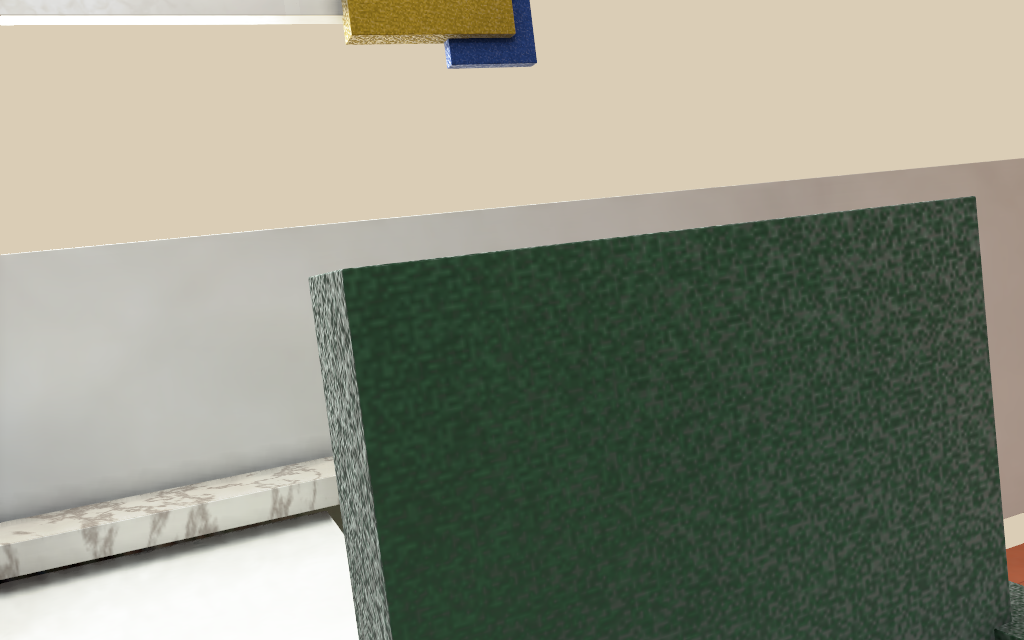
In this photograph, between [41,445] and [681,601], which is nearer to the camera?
[681,601]

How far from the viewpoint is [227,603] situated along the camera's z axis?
40.21 inches

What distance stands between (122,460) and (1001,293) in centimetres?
212.8

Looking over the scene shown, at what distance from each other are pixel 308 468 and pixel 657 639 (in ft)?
2.778

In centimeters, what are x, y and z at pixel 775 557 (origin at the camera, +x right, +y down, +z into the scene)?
(25.1, 22.6, 77.3)

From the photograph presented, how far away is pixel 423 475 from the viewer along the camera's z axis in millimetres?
641

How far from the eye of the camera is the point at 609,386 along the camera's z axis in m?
0.703

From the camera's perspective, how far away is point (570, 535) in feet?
2.266

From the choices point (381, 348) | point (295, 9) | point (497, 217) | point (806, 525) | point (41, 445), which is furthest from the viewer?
point (497, 217)

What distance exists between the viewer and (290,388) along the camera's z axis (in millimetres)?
1468

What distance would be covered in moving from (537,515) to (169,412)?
0.938 m

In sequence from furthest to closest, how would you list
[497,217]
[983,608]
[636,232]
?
[636,232], [497,217], [983,608]

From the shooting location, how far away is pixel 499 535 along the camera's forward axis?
666mm

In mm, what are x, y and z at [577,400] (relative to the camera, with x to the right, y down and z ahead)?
(56, 69, 691)

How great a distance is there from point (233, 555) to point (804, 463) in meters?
0.845

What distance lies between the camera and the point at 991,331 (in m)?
2.140

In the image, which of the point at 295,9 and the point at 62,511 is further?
the point at 295,9

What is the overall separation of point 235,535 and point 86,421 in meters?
0.316

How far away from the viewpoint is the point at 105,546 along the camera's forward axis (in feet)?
3.984

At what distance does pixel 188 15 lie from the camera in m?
1.393

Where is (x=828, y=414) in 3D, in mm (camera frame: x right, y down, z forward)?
(310, 92, 794)

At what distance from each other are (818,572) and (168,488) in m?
1.074

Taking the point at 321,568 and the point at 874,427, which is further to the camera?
the point at 321,568
